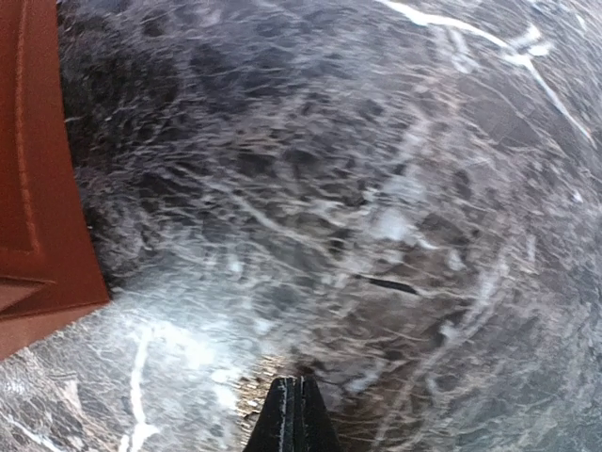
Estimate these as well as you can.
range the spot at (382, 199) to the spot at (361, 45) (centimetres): 5.8
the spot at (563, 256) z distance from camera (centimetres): 8.7
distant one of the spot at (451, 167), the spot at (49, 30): spot at (49, 30)
